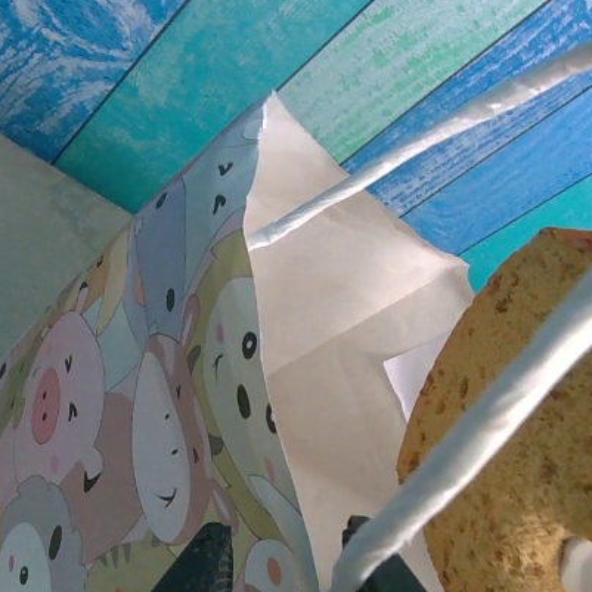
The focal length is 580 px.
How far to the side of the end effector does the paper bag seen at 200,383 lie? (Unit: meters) Left: 0.020 m
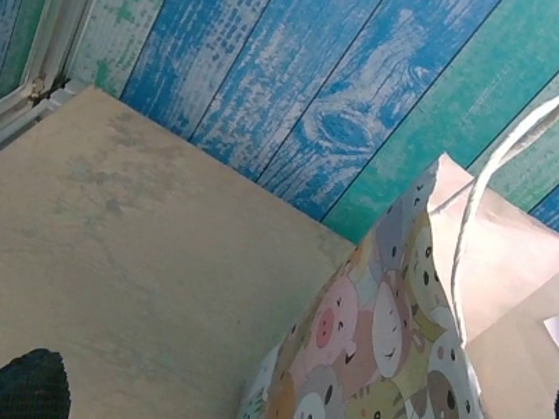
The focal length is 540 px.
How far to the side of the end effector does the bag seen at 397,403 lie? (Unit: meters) Right: 0.038 m
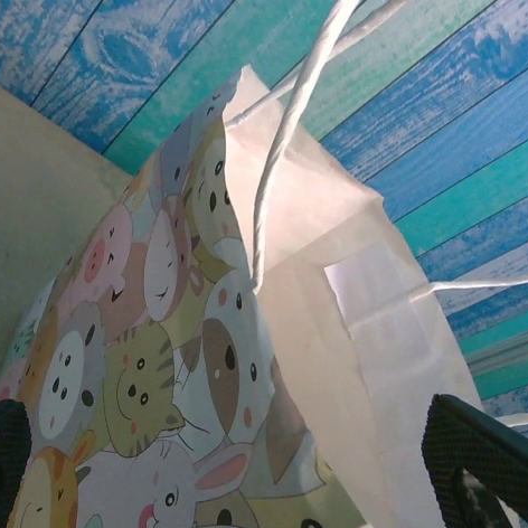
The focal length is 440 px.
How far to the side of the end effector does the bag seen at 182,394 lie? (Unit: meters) Left: 0.014 m
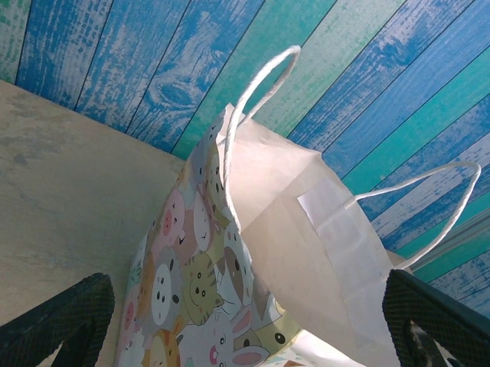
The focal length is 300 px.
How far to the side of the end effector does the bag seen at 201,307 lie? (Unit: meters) Left: 0.031 m
